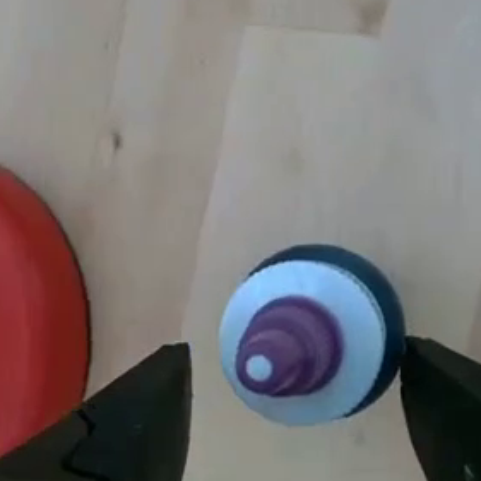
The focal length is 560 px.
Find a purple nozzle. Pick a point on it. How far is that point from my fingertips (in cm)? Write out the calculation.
Where the fingertips would meet: pixel (292, 354), depth ≈ 11.0 cm
Purple nozzle: pixel (291, 343), depth ≈ 8.8 cm
Ahead = object depth − fingertip depth = 8.8 − 11.0 = -2.2 cm
Right of the fingertips ≈ -0.2 cm
Down from the fingertips ≈ -0.5 cm
Distance = √(ahead² + right² + down²) = √((-2.2)² + (-0.2)² + (-0.5)²) = 2.3 cm
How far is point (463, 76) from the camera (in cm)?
17.2
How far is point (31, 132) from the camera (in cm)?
21.4
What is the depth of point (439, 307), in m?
0.17
